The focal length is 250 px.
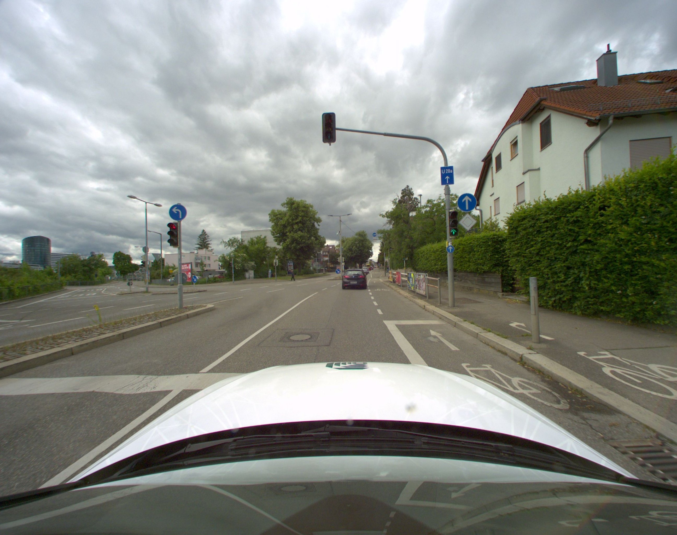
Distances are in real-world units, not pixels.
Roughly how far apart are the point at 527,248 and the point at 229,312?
9902 mm

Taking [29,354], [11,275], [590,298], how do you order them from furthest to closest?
[11,275], [590,298], [29,354]

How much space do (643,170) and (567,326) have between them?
3118 millimetres

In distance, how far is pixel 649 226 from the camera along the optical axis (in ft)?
14.6

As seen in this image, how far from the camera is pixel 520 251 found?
25.5ft

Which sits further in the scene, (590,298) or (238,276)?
(238,276)

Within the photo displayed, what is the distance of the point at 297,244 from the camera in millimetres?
45069

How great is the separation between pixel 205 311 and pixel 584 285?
1115cm

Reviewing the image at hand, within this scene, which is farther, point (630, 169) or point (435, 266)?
point (435, 266)

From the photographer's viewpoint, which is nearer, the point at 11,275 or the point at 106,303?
the point at 106,303

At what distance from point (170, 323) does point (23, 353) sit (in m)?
3.06

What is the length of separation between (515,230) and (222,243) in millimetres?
39421

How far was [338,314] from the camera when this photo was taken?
27.0 feet

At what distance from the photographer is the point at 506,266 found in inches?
392

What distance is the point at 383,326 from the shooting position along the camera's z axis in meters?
6.55

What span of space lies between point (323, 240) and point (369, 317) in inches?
1612

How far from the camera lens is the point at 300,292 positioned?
1567cm

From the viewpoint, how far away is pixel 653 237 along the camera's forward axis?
14.7 ft

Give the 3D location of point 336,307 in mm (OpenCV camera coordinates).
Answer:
(-277, 1558, 9625)

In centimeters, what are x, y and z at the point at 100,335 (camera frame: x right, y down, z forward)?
(-540, 152, 565)

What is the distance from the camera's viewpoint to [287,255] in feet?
157

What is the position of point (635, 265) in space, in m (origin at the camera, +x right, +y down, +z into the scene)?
(5.50, -0.02, 4.78)

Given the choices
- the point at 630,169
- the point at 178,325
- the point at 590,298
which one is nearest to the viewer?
the point at 630,169
